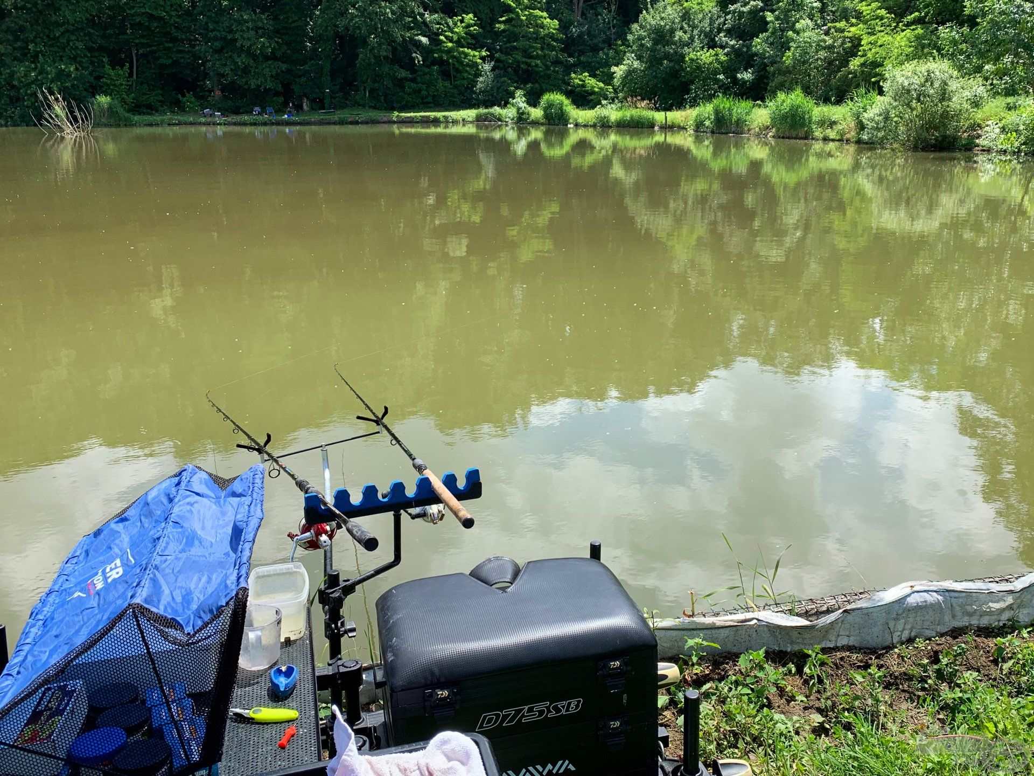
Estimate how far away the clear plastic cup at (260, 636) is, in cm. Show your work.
Opposite edges: (266, 605), (256, 670)
Physical span parallel to the image plane ≈ 16.5 cm
Span in pixels = sqrt((266 - 256)^2 + (670 - 605)^2) = 66 px
Focal length ≈ 850 px
Depth = focal length * physical span / span in pixels = 850 * 16.5 / 66 = 212.5 cm
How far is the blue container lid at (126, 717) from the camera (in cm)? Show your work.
Opposite edges: (95, 723), (150, 716)
Physical span parallel to the image plane ≈ 10.0 cm
Span in pixels = sqrt((150 - 95)^2 + (723 - 716)^2) = 55 px
Depth = focal length * physical span / span in pixels = 850 * 10.0 / 55 = 154.5 cm
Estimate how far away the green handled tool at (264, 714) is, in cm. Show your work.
Opposite edges: (230, 713), (298, 717)
Physical span parallel to the image plane ≈ 15.6 cm
Span in pixels = sqrt((298 - 230)^2 + (717 - 713)^2) = 68 px
Depth = focal length * physical span / span in pixels = 850 * 15.6 / 68 = 195.0 cm
